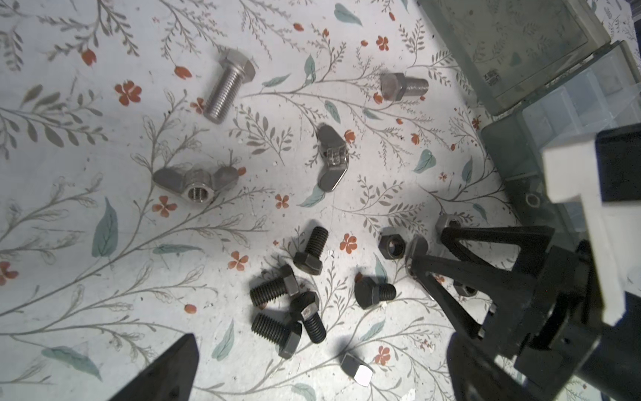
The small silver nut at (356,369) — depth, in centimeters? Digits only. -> 18
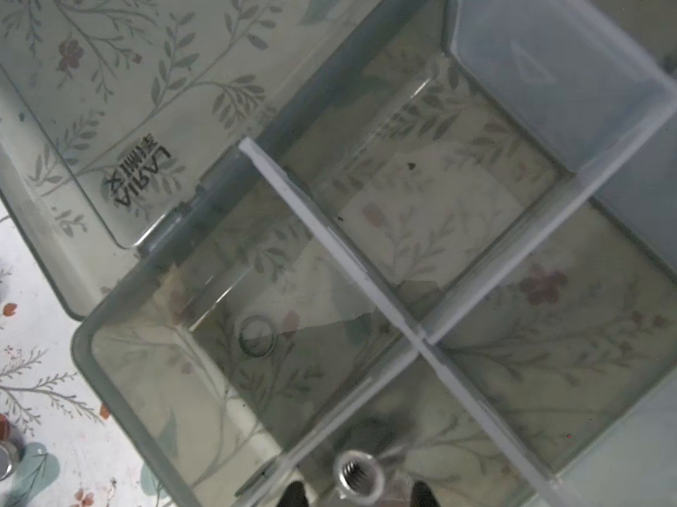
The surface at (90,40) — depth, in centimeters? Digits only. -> 18
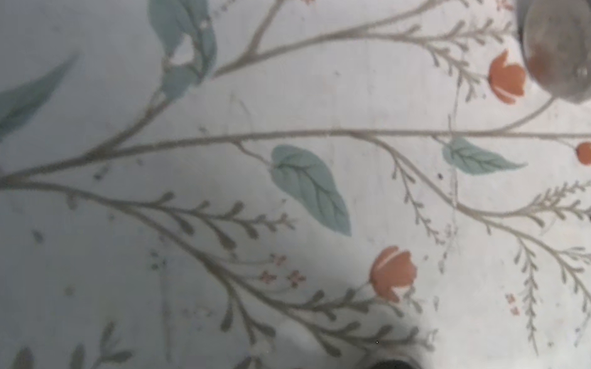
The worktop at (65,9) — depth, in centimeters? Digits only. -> 9
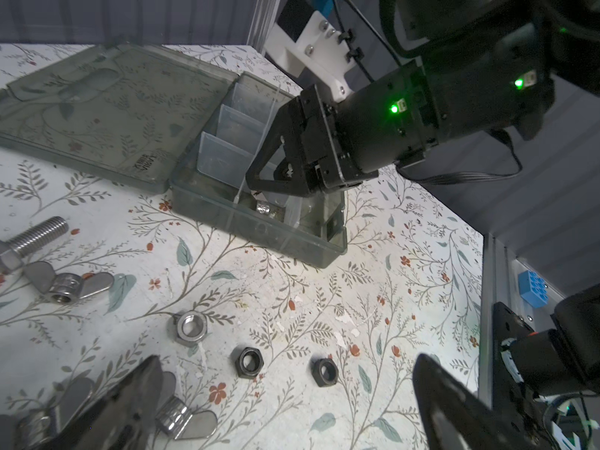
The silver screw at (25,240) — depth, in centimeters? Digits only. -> 18
